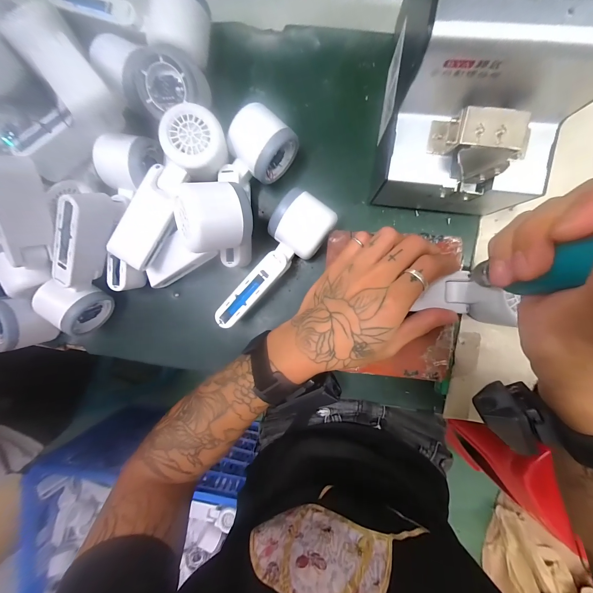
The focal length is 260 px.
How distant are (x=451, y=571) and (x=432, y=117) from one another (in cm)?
45.8

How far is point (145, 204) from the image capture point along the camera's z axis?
10.31 inches

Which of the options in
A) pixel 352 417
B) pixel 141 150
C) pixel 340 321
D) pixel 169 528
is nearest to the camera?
pixel 340 321

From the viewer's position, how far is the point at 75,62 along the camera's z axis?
0.790 ft

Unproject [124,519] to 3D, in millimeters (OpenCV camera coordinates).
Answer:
(-154, 200, 235)

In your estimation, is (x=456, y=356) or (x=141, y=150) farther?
(x=456, y=356)

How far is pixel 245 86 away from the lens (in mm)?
292

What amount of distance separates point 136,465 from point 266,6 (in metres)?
0.51

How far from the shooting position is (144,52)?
242 millimetres

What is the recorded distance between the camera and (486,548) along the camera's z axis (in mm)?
982

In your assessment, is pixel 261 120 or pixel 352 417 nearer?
pixel 261 120

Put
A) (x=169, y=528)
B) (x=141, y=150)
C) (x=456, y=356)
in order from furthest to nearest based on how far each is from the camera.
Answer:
1. (x=456, y=356)
2. (x=141, y=150)
3. (x=169, y=528)

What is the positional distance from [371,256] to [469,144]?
10.4 centimetres

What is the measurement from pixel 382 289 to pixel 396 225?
124mm

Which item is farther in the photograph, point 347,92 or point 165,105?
point 347,92

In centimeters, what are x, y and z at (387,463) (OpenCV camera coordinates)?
(11.9, 21.9, 34.5)

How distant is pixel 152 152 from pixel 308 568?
0.40 meters

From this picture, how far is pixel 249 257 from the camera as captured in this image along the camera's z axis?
30.6 centimetres

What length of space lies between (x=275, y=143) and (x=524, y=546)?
57.44 inches

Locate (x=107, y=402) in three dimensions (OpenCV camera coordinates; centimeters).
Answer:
(-57.6, 32.3, 80.2)

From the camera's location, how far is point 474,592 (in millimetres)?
277

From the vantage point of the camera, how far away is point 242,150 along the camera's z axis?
0.26 meters

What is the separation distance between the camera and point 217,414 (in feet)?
0.85
